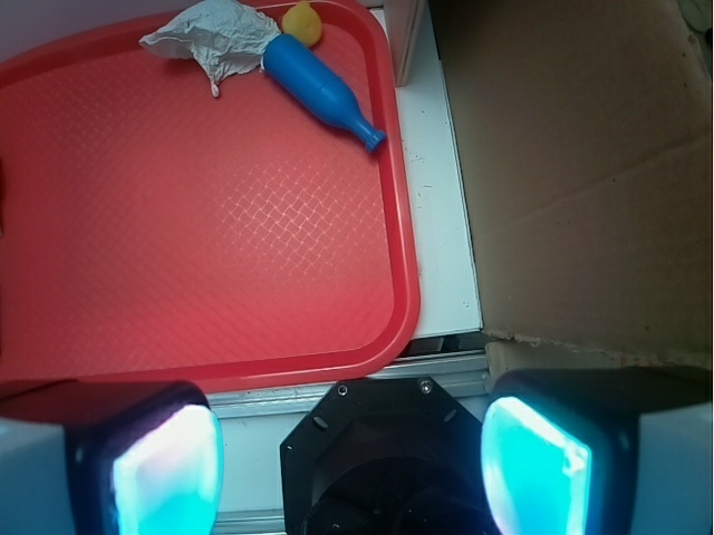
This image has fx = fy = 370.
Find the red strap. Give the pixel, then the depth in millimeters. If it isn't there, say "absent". absent
Does the gap between the lens and the blue bottle exceed 200 millimeters? Write 1 for yes and 0 for no. If it isn't there, say "absent". 1
How far off is pixel x=298, y=464 from whoever took this picture? (Unit: millimeters) 249 millimeters
What's the distance from my viewpoint to the red tray at x=223, y=280? (Unit: millimeters)
If it isn't there, say "absent". 284 millimeters
Are the camera and the crumpled white paper less than 100 millimeters apart? Write 1 for yes and 0 for no. If it isn't there, say "absent". 0
Camera distance of pixel x=384, y=171? (Unit: millimeters) 279 millimeters
